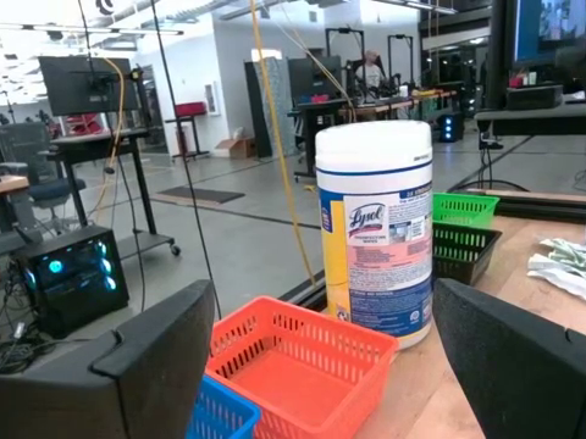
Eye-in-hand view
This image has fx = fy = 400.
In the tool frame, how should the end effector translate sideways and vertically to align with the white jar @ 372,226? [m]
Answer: 0.064 m right, 0.062 m down
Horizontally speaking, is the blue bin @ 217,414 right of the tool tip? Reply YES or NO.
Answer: NO
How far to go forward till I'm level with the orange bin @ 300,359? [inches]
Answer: 8.5 in
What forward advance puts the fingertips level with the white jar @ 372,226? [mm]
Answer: 220 mm
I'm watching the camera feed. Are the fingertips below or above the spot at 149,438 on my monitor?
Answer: above
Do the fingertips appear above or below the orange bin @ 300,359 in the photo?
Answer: above
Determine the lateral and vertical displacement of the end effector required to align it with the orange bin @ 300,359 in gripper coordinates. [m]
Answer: 0.004 m right, 0.196 m down
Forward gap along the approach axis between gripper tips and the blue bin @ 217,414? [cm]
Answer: 11.7 cm
